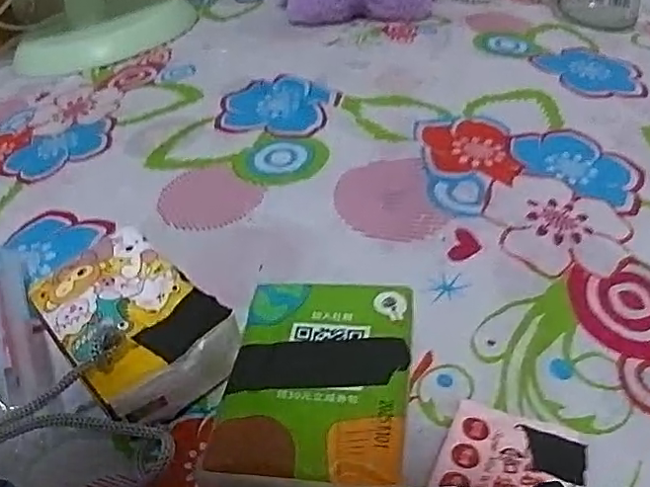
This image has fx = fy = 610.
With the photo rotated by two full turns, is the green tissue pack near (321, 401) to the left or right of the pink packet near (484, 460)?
left
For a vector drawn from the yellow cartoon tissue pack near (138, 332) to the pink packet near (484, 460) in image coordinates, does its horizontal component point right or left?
right
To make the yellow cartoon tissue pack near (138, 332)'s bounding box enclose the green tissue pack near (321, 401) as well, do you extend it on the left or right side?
right
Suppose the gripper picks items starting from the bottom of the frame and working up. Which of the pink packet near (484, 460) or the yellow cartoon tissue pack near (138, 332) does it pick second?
the yellow cartoon tissue pack
